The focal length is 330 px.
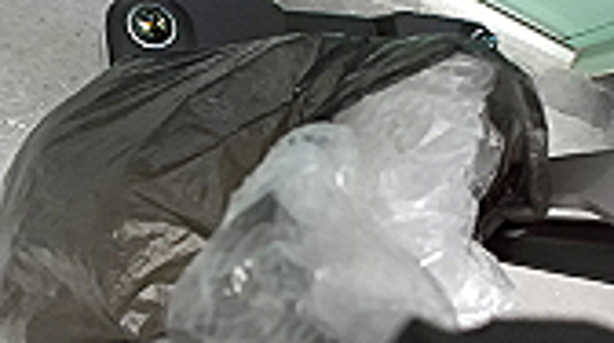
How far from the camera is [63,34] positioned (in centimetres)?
60.7

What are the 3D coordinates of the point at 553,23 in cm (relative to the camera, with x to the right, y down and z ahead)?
(75.4, -45.3, 101.1)

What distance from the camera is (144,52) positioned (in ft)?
1.30

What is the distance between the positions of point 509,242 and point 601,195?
57 mm

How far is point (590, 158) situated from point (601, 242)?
4.9 cm

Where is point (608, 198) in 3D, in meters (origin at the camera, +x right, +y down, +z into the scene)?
(0.152, 0.014, 0.167)

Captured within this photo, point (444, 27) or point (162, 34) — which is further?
point (444, 27)

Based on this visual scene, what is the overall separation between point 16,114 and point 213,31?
0.44 metres

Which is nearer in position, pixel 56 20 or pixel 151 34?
pixel 151 34

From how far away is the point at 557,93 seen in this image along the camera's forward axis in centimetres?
114.5

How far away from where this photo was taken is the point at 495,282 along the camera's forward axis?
142mm

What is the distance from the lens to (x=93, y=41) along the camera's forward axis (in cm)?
62.4

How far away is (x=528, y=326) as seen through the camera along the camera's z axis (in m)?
0.06

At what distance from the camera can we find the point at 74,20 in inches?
24.10

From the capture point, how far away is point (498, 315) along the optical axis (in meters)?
0.15

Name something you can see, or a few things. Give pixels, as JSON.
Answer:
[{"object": "trash bag", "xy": [184, 155]}]

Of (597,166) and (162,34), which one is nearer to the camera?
(597,166)

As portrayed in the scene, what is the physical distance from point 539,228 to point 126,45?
0.45 m
